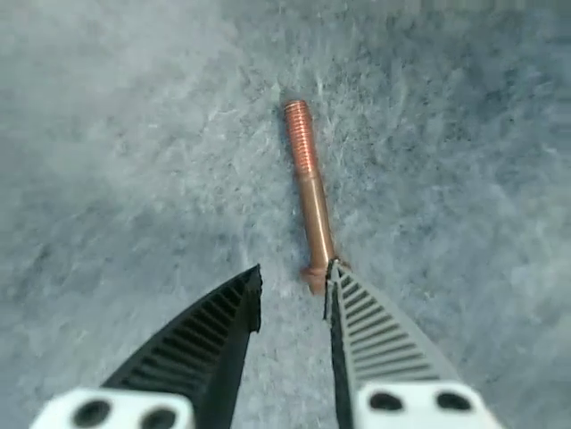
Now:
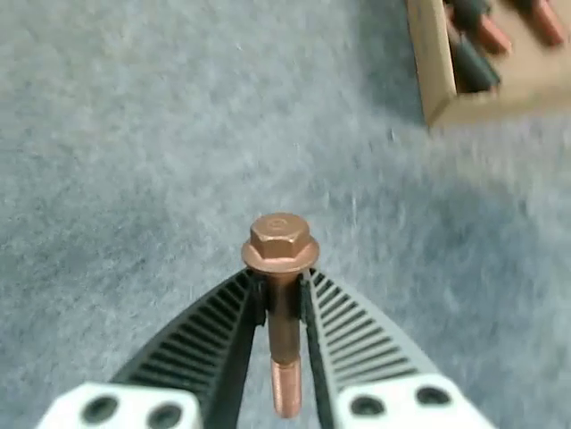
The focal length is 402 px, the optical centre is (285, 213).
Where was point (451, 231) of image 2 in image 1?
[486, 86]
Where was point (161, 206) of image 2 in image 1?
[37, 165]
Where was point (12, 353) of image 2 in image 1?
out of view
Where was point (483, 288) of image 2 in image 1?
[548, 163]
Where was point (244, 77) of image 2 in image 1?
out of view
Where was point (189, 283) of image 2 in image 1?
[118, 264]
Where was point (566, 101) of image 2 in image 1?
out of view
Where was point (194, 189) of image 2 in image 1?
[72, 126]
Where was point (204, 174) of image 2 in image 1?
[78, 99]
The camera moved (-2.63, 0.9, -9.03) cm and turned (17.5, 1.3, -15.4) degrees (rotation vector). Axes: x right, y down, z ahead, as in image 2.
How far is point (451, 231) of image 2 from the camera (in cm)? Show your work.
Same point in image 1: (486, 86)
Lens distortion: small
Without the rotation = (486, 86) rotated by (-17.5, -1.3, 15.4) degrees = (479, 266)
Parallax in y = 266 - 231 = 35 px
Pixels from centre = 266 - 213 = 53 px
Depth = (focal length * move down - pixels from centre * move ahead) / parallax = (402 * 0.9 - 53 * (-9.03)) / 35 = (361.8 - (-478.59)) / 35 = 840.39 / 35 = 24.0 cm
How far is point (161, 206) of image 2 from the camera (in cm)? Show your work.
Same point in image 1: (37, 165)
Lens distortion: small
Without the rotation = (37, 165) rotated by (-17.5, -1.3, 15.4) degrees = (33, 221)
Parallax in x = 33 - 161 = -128 px
Pixels from centre = 33 - 285 = -252 px
Depth = (focal length * move right - pixels from centre * move ahead) / parallax = (402 * (-2.63) - (-252) * (-9.03)) / (-128) = (-1057.26 - 2275.56) / (-128) = -3332.82 / (-128) = 26.0 cm
